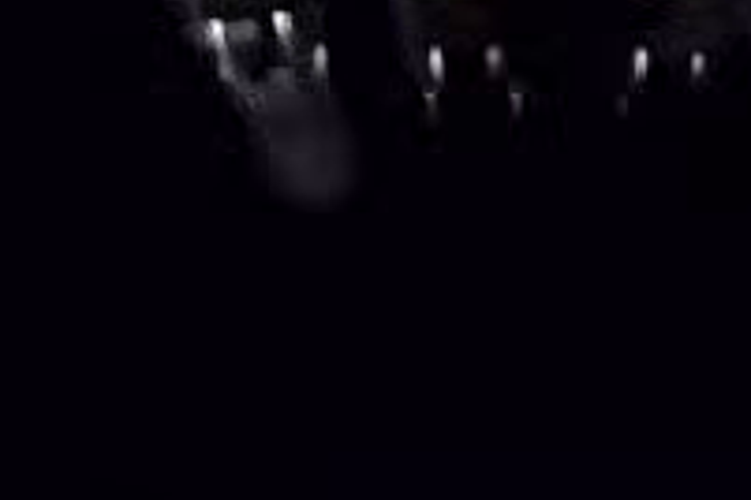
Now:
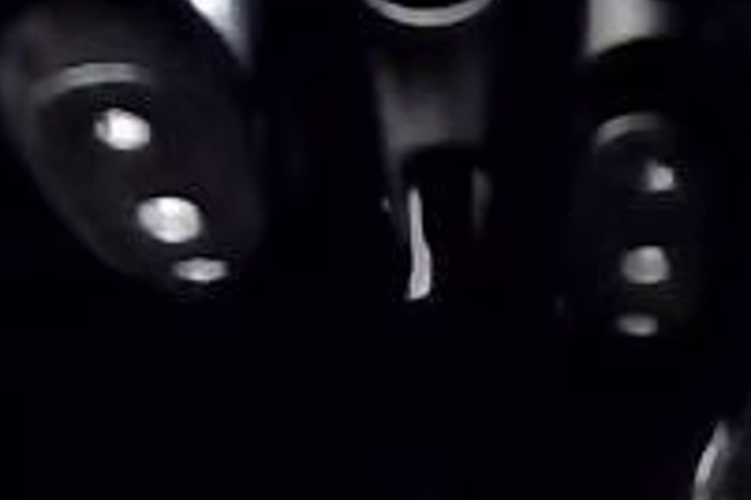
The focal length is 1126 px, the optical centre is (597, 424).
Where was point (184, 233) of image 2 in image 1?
moved
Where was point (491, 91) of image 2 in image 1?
moved
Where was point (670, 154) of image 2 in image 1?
moved
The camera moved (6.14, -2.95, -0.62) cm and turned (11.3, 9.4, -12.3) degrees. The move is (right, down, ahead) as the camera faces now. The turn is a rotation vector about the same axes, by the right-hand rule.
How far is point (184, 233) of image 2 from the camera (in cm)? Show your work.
Same point in image 1: it moved, so can't triangulate
Depth by eye ≈ 8.4 cm
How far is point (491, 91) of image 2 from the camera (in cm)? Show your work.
Same point in image 1: it moved, so can't triangulate
Depth by eye ≈ 7.6 cm
